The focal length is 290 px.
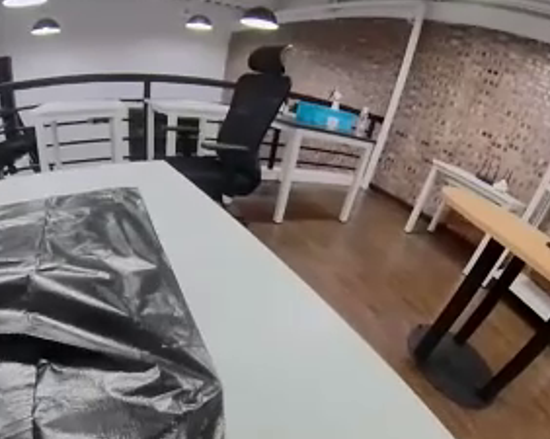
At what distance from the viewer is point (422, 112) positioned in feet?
12.176

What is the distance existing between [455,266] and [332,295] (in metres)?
1.657

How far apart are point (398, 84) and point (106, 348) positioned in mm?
4484

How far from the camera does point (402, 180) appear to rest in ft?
12.959

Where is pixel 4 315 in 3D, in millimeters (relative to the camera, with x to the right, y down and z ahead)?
(-190, 51, 150)

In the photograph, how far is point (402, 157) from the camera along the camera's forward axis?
394.3 cm

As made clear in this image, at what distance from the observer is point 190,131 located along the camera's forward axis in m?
1.912

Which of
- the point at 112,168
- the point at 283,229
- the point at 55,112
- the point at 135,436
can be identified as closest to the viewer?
the point at 135,436

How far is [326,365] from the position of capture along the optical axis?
18.3cm

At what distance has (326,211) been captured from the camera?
299.3 cm

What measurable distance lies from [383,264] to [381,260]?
5.2 centimetres

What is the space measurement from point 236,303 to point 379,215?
3.284 metres

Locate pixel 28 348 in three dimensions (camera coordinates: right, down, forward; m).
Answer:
(-0.155, 0.068, 0.133)

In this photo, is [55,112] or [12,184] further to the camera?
[55,112]

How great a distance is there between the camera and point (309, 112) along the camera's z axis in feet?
8.377

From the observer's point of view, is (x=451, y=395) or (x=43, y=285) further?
(x=451, y=395)

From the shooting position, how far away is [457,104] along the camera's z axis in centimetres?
333.4

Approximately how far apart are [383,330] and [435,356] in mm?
306

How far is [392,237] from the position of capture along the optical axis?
281.1cm

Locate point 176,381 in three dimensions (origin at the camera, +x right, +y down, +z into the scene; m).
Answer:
(-0.056, 0.090, 0.143)

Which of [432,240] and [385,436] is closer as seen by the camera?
[385,436]

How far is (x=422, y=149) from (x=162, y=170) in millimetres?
3863

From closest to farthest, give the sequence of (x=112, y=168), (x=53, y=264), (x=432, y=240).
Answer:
(x=53, y=264) < (x=112, y=168) < (x=432, y=240)
